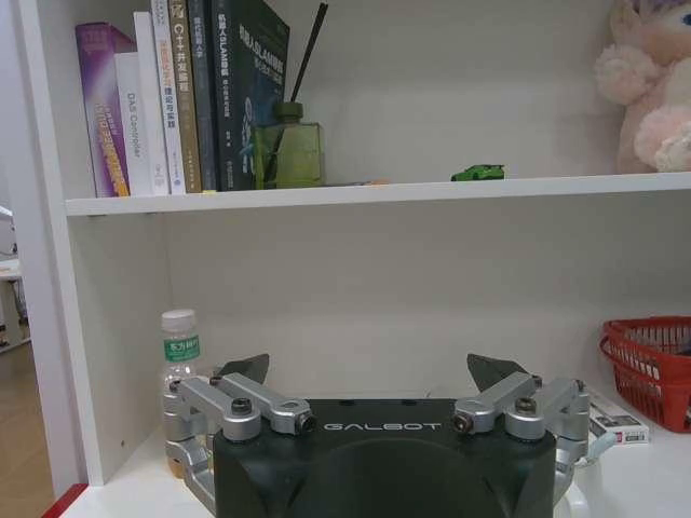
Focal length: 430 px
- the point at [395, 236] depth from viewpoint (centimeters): 70.4
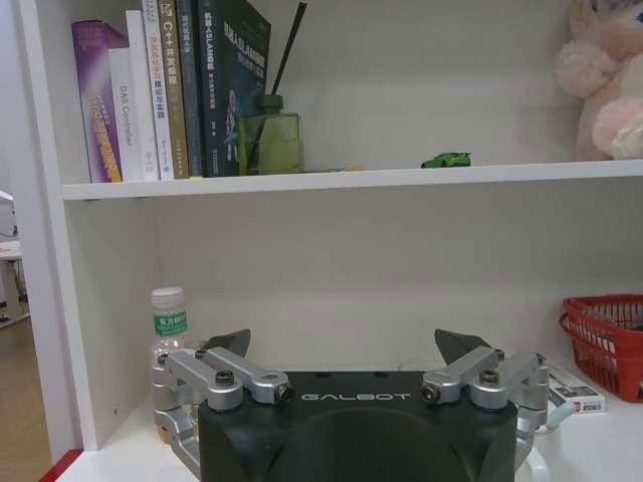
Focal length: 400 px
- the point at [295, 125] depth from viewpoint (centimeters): 56.0
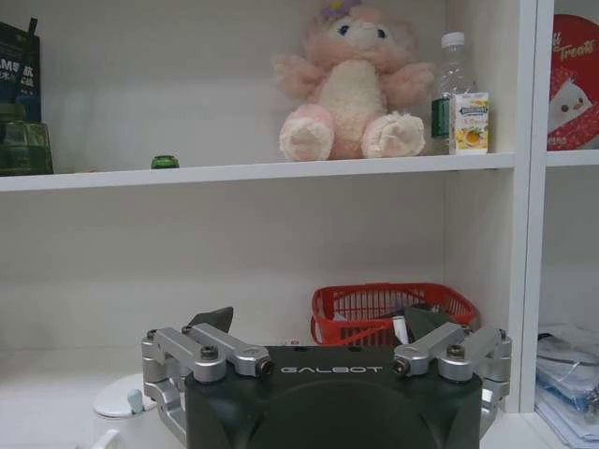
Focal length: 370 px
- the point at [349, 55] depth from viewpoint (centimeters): 55.7
